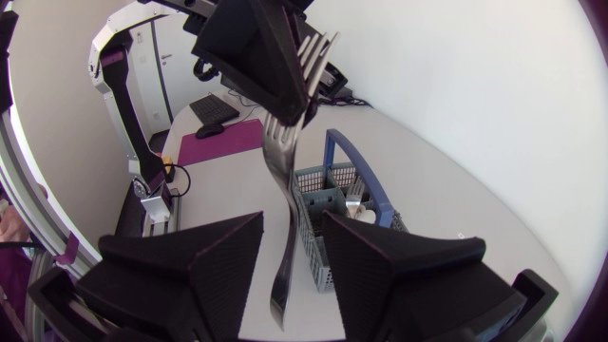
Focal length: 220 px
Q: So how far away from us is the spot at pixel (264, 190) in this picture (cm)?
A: Approx. 56.3 cm.
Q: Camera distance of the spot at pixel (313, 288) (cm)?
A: Approx. 33.9 cm.
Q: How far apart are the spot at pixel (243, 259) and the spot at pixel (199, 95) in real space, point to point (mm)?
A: Approx. 2778 mm.
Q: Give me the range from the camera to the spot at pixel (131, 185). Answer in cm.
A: Approx. 160.2 cm.
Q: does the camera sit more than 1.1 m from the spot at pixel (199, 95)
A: Yes.
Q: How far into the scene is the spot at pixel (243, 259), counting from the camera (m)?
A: Approx. 0.098 m.
